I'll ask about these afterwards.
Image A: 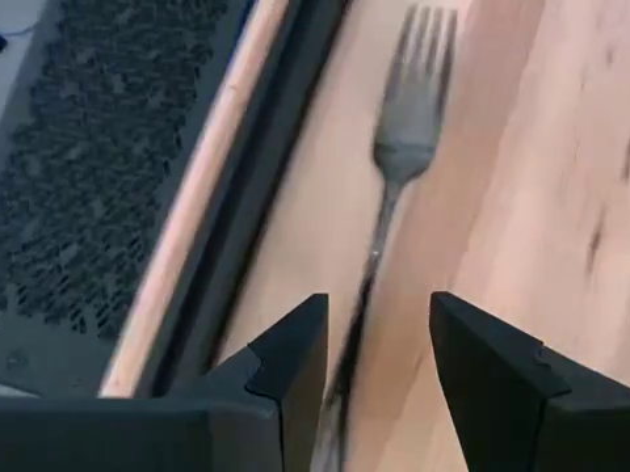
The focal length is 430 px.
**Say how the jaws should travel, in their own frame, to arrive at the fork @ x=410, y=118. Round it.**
1 inch to the right, then 2 inches up, then 3 inches forward

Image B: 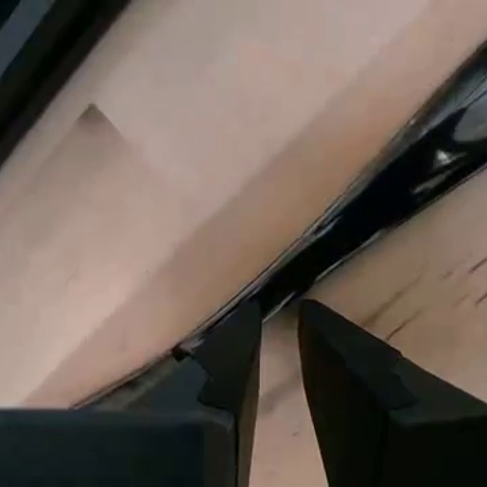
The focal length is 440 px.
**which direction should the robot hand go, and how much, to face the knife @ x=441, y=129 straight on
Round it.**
1 inch to the right, then 2 inches up

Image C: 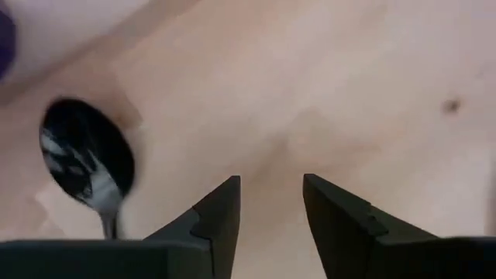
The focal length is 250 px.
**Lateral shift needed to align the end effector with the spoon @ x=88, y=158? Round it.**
3 inches to the left

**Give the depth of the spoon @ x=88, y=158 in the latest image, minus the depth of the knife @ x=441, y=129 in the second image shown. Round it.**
1 inch

